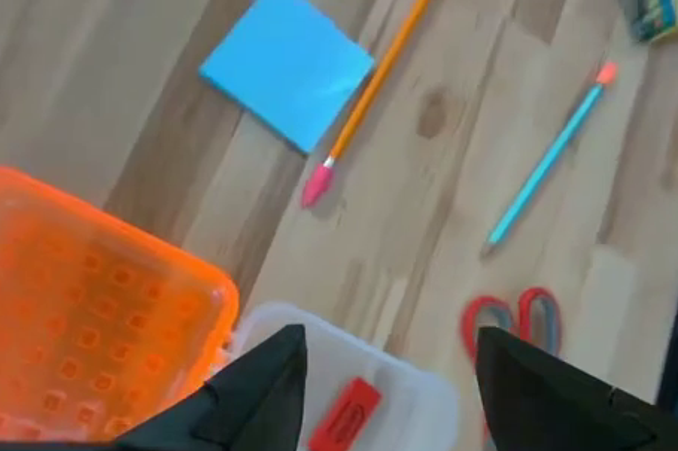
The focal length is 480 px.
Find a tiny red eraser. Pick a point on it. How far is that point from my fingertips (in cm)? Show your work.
Where the fingertips would meet: pixel (401, 351), depth ≈ 11.0 cm
Tiny red eraser: pixel (346, 418), depth ≈ 27.8 cm
Forward = object depth - fingertip depth = 27.8 - 11.0 = 16.8 cm
Right of the fingertips ≈ -1.6 cm
Down from the fingertips ≈ 6.9 cm
Total distance = √(forward² + right² + down²) = √(16.8² + (-1.6)² + 6.9²) = 18.2 cm
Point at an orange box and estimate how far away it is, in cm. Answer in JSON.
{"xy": [40, 322], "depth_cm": 23.8}
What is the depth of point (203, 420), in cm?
6.4
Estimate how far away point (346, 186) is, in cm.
30.1
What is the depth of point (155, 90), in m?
0.27
